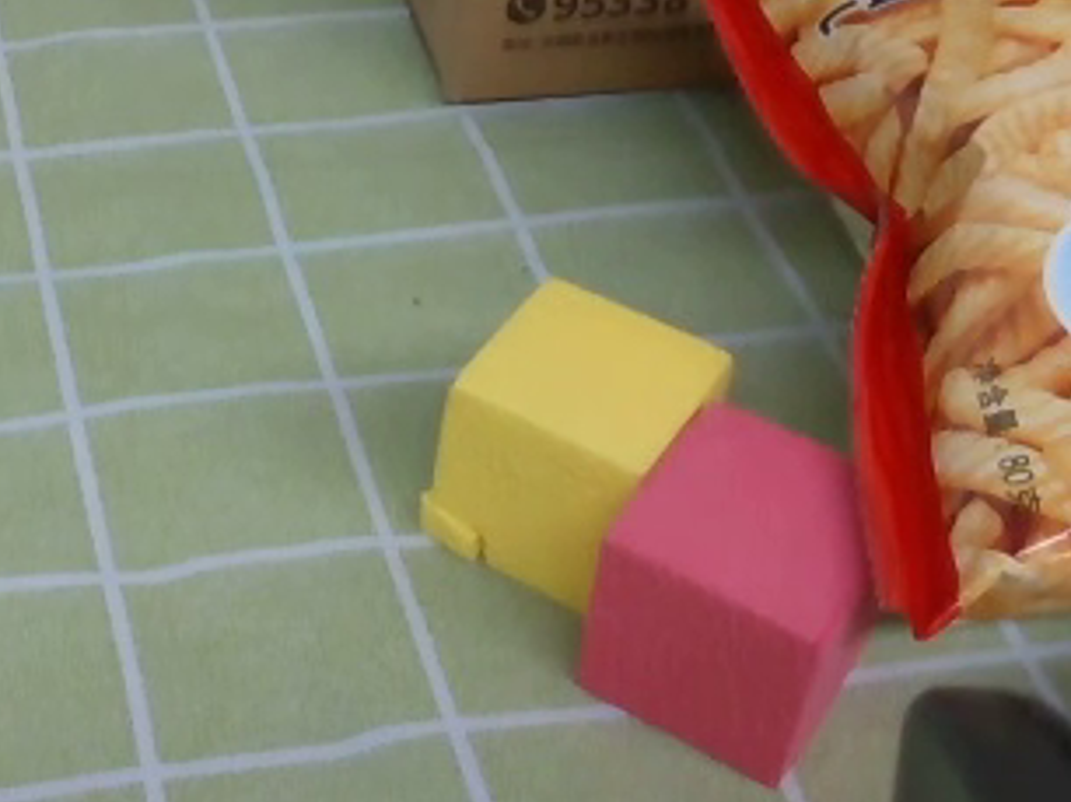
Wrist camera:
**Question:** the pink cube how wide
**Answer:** About 4.0 cm

